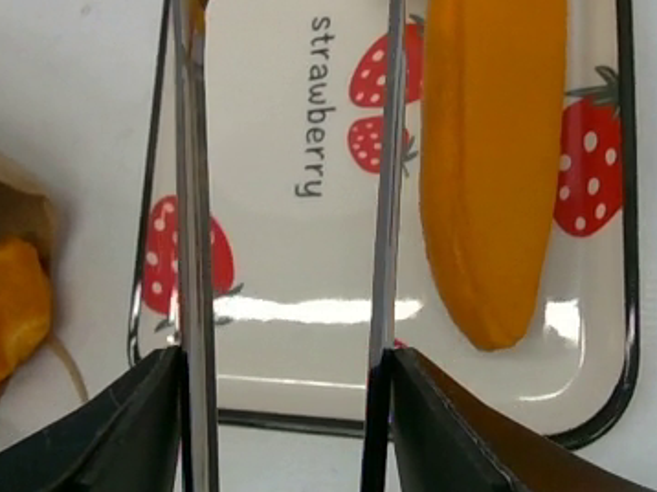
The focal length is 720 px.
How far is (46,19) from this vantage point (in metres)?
0.509

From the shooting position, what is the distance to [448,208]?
0.312m

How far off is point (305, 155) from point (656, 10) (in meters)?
0.188

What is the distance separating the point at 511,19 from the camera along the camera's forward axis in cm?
33.1

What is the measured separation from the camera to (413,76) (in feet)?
1.275

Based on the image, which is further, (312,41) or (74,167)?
(74,167)

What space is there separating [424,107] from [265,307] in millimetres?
140

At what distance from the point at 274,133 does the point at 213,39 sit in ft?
0.260

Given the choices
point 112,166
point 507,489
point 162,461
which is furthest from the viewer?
point 112,166

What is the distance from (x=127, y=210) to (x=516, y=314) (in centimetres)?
25.3

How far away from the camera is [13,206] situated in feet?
1.533

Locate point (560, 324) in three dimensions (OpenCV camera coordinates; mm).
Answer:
(106, 36, 337)

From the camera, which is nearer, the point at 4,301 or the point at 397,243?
the point at 397,243

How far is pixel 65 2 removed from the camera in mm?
504

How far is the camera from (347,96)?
0.402m

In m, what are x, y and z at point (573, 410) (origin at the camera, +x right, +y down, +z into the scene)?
(0.108, 0.073, 0.325)

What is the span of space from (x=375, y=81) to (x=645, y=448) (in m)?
0.224

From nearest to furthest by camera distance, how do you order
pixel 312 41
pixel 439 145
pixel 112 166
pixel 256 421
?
pixel 439 145, pixel 256 421, pixel 312 41, pixel 112 166

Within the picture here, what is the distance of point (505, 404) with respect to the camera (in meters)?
0.339

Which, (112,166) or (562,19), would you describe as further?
(112,166)

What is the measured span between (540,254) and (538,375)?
0.195 ft

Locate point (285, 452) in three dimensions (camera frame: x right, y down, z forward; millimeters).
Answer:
(-23, 108, 379)

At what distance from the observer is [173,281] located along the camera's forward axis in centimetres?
41.9
